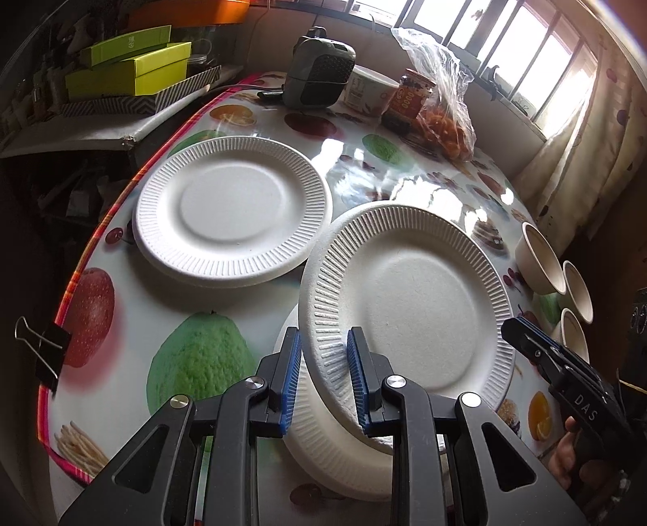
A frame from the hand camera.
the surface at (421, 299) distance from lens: 15.6 cm.
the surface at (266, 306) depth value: 16.7 cm.
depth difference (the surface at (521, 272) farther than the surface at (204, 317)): 13.3 cm.
